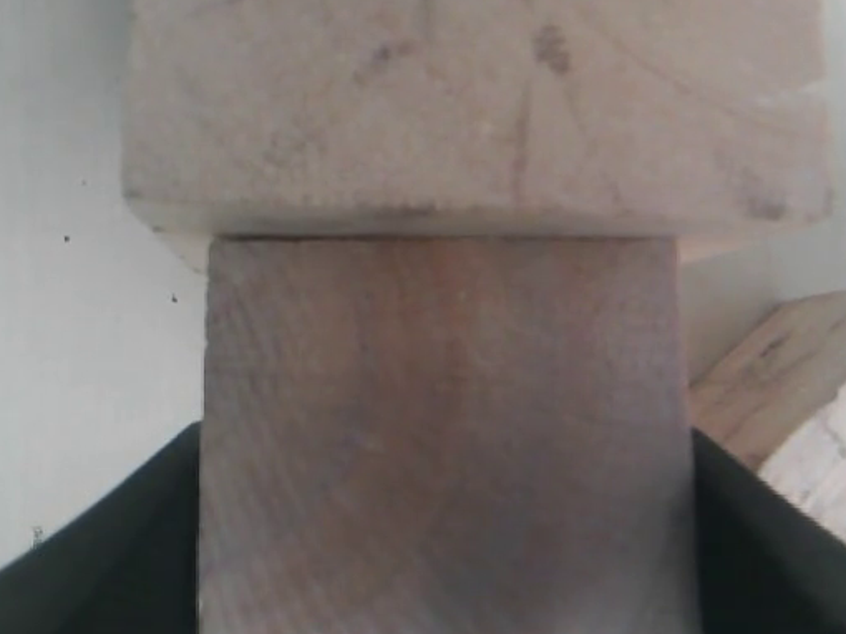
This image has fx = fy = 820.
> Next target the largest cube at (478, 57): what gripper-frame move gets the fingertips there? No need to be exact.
0 cm to the right, 6 cm up, 1 cm back.
